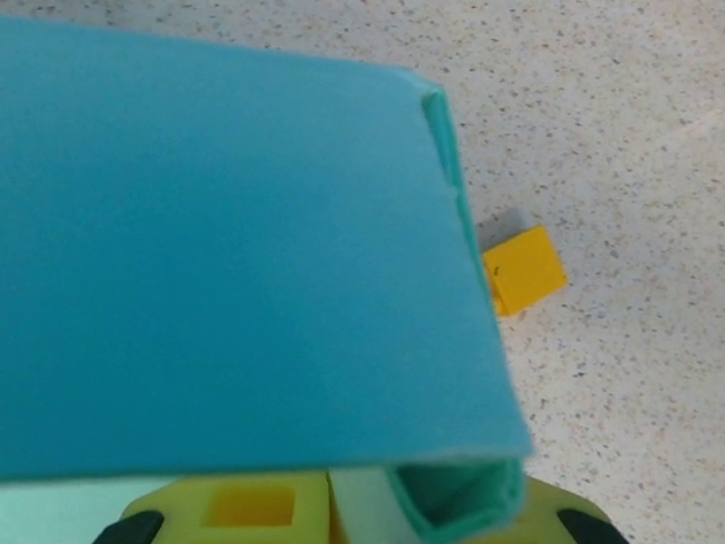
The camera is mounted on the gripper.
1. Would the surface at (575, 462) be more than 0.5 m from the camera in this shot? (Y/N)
N
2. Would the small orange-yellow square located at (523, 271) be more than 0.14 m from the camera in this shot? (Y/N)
Y
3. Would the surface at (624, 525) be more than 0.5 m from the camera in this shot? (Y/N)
N
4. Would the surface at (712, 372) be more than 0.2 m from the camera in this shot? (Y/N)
Y
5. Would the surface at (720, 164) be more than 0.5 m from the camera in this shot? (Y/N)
N
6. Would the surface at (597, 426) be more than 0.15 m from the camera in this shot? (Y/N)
Y
